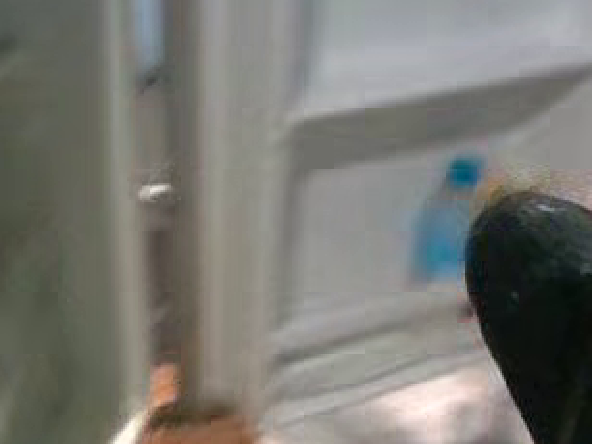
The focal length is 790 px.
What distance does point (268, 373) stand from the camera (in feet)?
2.841

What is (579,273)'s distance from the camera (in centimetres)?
8.4

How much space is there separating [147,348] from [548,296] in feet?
2.357

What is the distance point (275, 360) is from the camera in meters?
0.866

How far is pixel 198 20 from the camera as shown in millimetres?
597

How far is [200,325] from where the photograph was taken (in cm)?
78.2

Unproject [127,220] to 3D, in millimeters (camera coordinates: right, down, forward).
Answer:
(-149, -2, 680)

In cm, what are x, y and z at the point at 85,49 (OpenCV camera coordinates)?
(-16.4, -13.5, 59.1)

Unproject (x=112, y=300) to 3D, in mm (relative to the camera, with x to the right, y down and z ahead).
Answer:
(-176, 75, 736)

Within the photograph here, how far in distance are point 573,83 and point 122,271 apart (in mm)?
443

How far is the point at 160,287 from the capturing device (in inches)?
28.77

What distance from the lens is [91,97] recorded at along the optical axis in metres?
0.615

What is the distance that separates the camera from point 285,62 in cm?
61.9

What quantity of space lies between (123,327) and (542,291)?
2.298ft

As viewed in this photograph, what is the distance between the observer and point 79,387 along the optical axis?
80.2cm

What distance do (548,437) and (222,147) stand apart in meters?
0.589

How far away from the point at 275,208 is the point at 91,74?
0.203 m

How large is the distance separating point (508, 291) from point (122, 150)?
574 millimetres
